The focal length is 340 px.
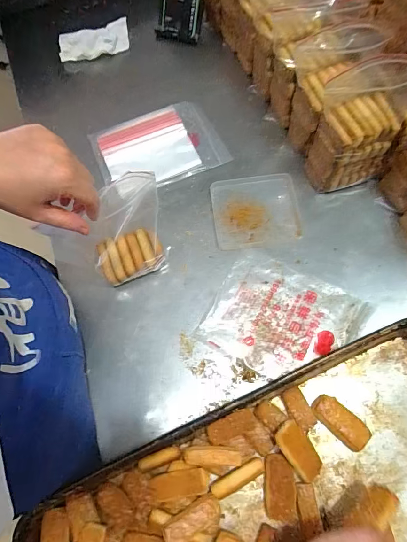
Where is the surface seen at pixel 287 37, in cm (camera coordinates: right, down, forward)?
(14.1, -39.2, 57.1)

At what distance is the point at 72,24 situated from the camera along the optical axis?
0.802m

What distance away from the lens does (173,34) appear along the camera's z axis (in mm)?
762

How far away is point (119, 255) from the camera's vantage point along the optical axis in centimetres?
53.6

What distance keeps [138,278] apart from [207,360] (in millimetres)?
175

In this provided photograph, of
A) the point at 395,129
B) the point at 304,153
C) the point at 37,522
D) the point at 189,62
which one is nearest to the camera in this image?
the point at 37,522

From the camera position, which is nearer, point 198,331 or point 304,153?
point 198,331

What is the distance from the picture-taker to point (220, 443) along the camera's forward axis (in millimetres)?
443

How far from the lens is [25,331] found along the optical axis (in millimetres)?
355

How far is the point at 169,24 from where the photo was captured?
0.749 metres

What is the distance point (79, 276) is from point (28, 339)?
21.0cm

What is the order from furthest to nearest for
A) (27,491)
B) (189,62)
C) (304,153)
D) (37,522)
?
1. (189,62)
2. (304,153)
3. (37,522)
4. (27,491)

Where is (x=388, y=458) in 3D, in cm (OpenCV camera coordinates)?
(24.5, 24.8, 44.9)

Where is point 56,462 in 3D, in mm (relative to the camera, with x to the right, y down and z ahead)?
(-175, 228, 405)

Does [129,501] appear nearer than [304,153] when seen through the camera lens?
Yes

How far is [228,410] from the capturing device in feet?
1.453

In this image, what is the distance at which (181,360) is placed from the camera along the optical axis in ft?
1.680

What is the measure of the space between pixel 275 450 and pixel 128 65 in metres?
0.804

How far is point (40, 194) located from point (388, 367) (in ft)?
1.637

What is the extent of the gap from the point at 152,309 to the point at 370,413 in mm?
346

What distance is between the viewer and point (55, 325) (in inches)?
15.74

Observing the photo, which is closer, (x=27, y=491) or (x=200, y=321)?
(x=27, y=491)

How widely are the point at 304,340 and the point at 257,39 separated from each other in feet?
1.782
